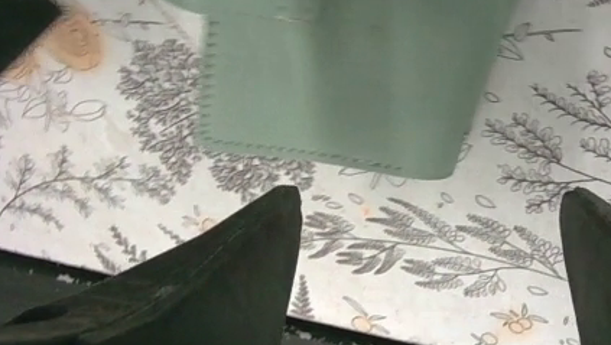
Seen from the camera, of the spot at (555, 116) and the spot at (594, 230) the further one is the spot at (555, 116).
The real-world distance between the spot at (49, 44) and the spot at (494, 279) is approximately 19 cm.
Taking depth into account, the spot at (308, 186) and the spot at (555, 116) are 10 cm apart.
In this image, the depth of the spot at (308, 186) is roughly 23 cm.
Relative to the camera, the spot at (494, 279) sits at a depth of 21 cm.
The z-distance from the camera to the spot at (501, 199) is 20 cm.
